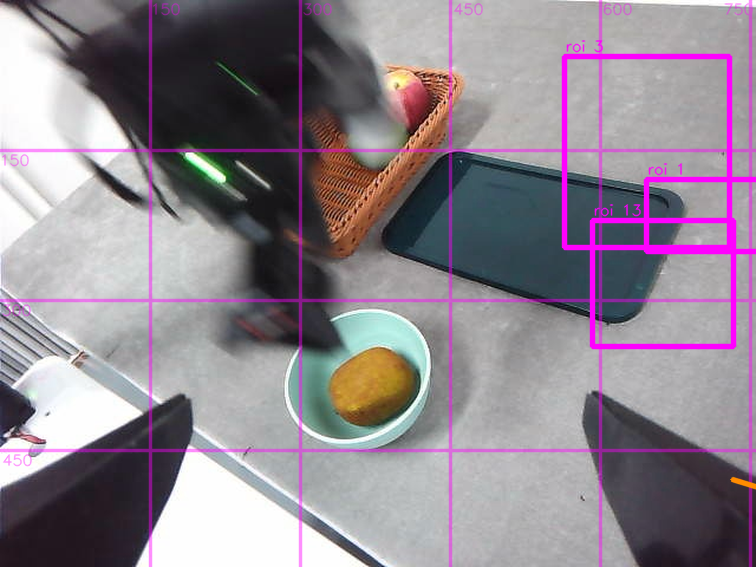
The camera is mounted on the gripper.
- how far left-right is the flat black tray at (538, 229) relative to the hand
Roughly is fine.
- 150 mm right
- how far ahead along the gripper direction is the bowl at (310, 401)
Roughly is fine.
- 273 mm
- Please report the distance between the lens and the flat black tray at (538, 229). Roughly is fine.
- 533 mm
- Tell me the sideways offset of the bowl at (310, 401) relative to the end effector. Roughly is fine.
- 65 mm left
